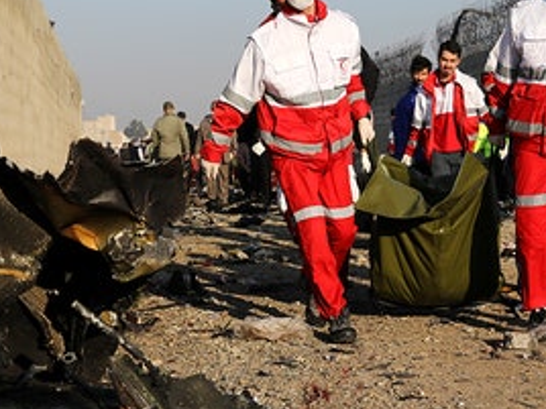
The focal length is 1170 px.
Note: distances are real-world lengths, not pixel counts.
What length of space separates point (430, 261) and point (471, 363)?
3.24 ft

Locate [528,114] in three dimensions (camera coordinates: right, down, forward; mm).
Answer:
(1265, -444, 5745)

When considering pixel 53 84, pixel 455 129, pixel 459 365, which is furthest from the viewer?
pixel 53 84

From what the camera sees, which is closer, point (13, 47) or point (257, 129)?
point (257, 129)

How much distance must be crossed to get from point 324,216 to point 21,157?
25.5ft

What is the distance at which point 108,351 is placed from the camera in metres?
2.68

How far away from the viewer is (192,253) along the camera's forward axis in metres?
10.2

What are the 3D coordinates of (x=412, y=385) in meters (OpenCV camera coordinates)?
(0.58, 0.75, 4.83)

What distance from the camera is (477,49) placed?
66.4ft

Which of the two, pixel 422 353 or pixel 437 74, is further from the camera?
pixel 437 74

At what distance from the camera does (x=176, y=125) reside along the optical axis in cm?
1936

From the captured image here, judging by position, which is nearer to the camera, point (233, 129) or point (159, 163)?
point (159, 163)

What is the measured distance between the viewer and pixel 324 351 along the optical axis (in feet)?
18.5

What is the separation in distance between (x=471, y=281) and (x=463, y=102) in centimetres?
358

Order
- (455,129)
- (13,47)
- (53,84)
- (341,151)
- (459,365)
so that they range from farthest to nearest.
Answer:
(53,84)
(13,47)
(455,129)
(341,151)
(459,365)

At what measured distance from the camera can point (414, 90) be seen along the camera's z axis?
9.64 meters

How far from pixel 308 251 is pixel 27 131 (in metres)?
8.95

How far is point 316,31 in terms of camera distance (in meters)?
6.20

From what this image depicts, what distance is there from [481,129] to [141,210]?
23.3 feet

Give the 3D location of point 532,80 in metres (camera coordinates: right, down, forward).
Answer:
(1.29, -0.62, 5.78)

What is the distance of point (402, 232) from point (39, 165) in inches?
439

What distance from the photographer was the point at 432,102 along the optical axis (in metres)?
9.47

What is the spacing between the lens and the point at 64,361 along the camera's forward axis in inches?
101
